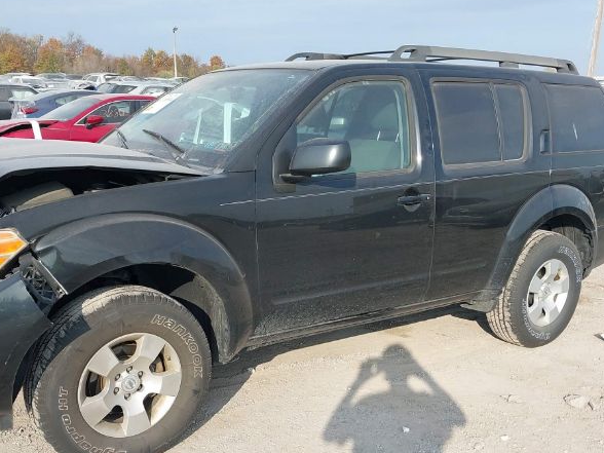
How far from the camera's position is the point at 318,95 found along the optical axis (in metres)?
3.67

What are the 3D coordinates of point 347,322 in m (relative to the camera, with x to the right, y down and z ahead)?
(0.27, 0.56, 3.93)

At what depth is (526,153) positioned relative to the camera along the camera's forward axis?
15.2 ft

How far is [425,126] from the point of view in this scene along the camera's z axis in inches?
161

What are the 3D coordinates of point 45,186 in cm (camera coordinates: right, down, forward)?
(-119, -19, 306)

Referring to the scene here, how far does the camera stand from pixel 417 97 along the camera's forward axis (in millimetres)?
4091

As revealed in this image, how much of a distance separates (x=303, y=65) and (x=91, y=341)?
207cm

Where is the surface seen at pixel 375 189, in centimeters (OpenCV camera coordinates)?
(41, -21, 380)

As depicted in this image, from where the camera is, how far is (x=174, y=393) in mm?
3165

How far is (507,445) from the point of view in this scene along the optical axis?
355 centimetres

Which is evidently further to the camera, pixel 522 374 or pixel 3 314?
pixel 522 374

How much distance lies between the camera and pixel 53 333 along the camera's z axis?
2.83 m

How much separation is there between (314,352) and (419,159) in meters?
1.50

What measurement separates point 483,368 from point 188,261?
2379mm

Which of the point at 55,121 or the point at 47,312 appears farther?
the point at 55,121

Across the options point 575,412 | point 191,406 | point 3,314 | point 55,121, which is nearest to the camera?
point 3,314

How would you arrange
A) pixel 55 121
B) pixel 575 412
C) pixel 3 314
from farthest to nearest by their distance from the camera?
pixel 55 121, pixel 575 412, pixel 3 314

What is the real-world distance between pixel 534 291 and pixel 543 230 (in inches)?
17.8

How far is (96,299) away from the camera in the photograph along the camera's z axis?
2911 millimetres

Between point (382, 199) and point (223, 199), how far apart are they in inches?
39.5

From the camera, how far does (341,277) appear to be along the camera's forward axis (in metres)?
3.75

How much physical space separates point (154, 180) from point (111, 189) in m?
0.24

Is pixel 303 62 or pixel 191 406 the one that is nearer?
pixel 191 406
